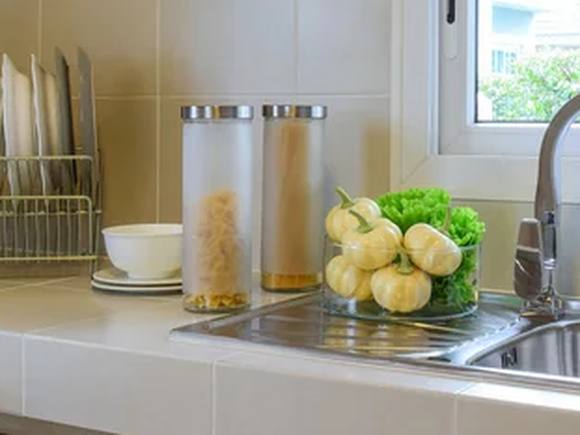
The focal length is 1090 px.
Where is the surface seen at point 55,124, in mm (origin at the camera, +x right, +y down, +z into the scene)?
(-386, -154, 1828)

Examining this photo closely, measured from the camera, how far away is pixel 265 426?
1127mm

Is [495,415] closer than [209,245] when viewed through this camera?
Yes

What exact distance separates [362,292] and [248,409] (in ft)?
1.04

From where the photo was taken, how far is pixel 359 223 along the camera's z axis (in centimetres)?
143

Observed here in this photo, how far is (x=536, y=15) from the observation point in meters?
1.67

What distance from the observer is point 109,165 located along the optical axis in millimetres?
2038

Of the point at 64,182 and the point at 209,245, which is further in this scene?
the point at 64,182

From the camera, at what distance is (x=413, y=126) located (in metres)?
1.69

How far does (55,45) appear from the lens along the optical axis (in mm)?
2099

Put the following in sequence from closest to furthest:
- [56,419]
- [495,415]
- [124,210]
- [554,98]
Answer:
1. [495,415]
2. [56,419]
3. [554,98]
4. [124,210]

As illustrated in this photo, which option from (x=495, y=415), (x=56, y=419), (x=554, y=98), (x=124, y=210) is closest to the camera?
(x=495, y=415)

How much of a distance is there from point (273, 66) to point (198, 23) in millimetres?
175

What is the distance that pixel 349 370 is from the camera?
1.12 meters

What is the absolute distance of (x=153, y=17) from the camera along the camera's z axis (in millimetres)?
1976

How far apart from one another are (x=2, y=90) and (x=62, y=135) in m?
0.12

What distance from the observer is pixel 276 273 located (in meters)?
1.64

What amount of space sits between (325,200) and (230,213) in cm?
35

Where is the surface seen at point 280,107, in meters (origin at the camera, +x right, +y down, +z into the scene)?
(-0.01, -0.17, 1.64)

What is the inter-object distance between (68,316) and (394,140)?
58cm

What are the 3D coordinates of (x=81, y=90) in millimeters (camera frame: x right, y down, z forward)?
(-343, -209, 1827)

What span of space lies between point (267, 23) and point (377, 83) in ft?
0.78
